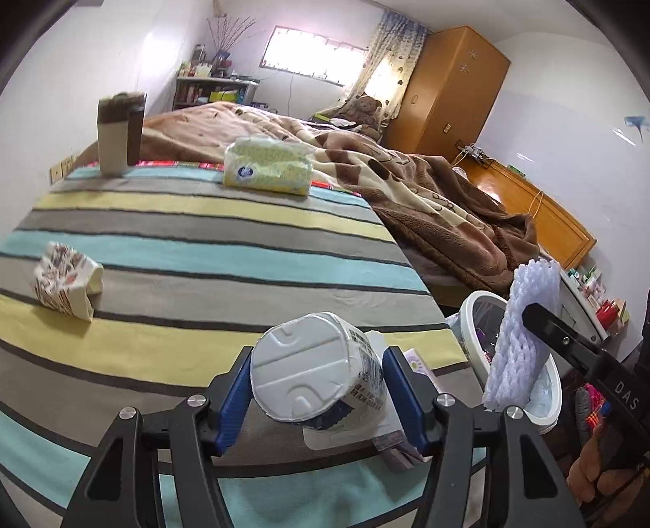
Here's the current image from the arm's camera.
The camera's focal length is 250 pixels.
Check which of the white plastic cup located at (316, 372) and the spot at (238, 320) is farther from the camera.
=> It's the spot at (238, 320).
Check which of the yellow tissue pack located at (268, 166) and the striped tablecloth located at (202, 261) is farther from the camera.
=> It's the yellow tissue pack.
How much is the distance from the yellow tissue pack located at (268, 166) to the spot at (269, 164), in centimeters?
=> ~0.4 cm
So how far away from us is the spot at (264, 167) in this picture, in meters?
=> 0.350 m, roughly.
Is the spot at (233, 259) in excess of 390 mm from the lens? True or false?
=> False.
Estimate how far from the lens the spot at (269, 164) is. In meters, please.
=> About 0.355 m from the camera.
